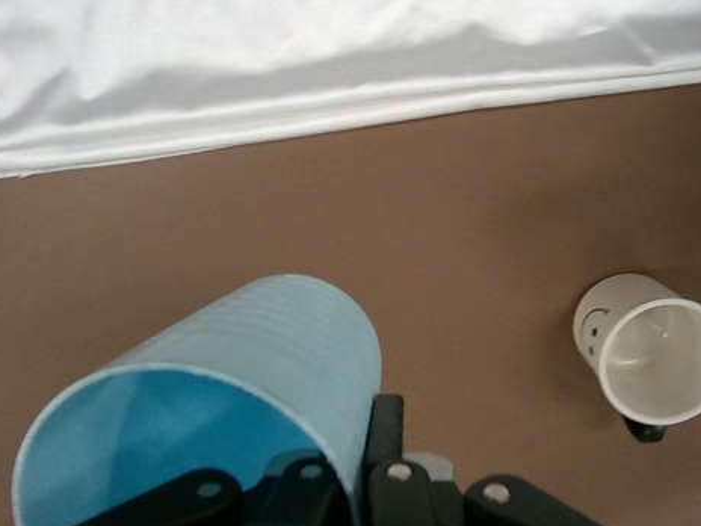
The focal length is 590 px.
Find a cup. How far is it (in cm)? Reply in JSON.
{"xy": [659, 351], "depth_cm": 47.2}
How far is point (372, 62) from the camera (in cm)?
44.6
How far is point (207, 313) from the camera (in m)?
0.14
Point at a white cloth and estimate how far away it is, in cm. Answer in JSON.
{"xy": [145, 5], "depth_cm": 44.2}
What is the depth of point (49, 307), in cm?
49.0
